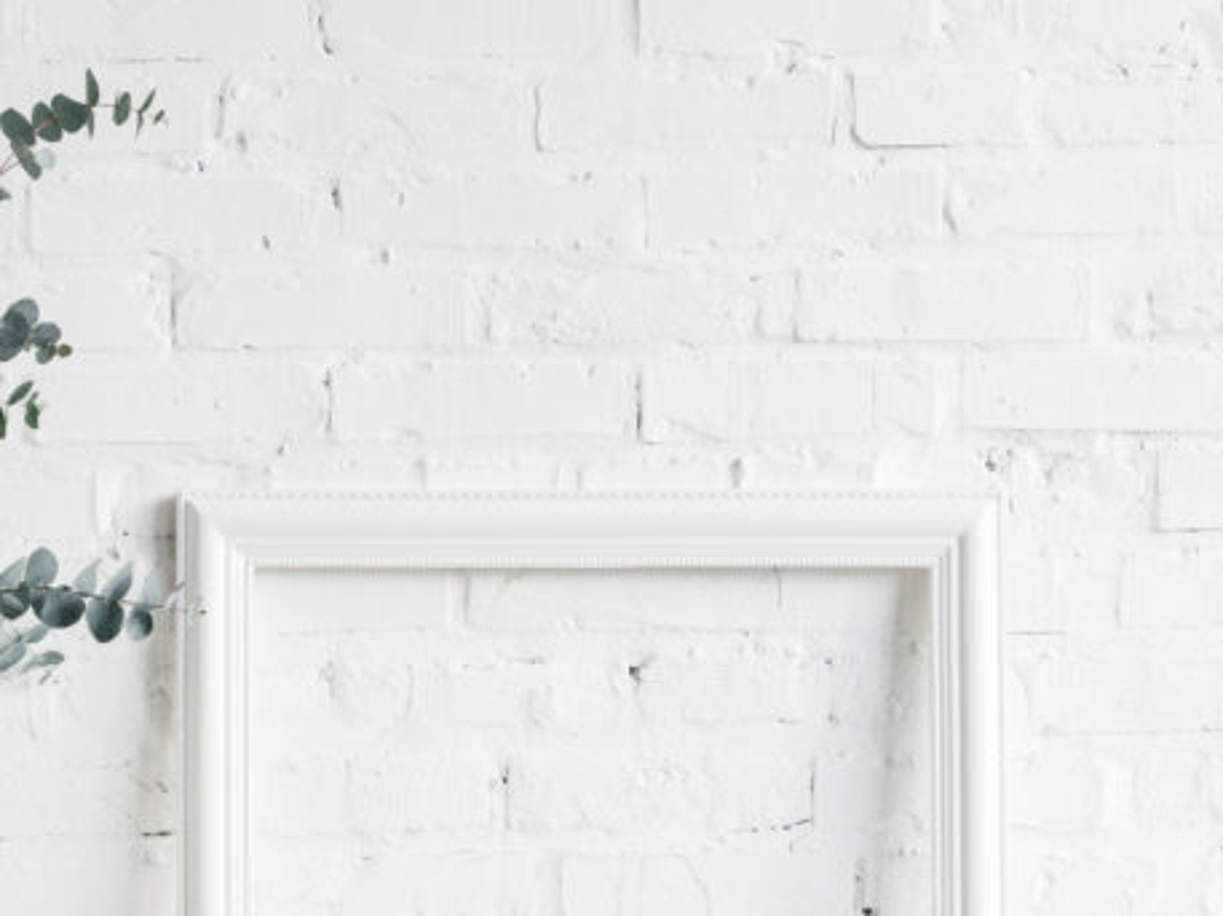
Question: Say the depth of the brick at (493, 212). I need it in meters.
Answer: 2.34

Question: Roughly how far is pixel (697, 475) from the brick at (493, 212) in the actual scene? I need it in meters.
Answer: 0.27

Question: Estimate depth: pixel (916, 587). I need it in meters.
Answer: 2.35

Question: Tell me how far into the scene pixel (844, 349) sits, measured from the camera. I need it in meters.
Answer: 2.34

Question: How far apart, point to point, are pixel (916, 587) and pixel (844, 349)? I need it in meters.
Answer: 0.21

Question: If I'm looking through this camera, how far away is pixel (697, 475)? I need it in meters.
Answer: 2.34

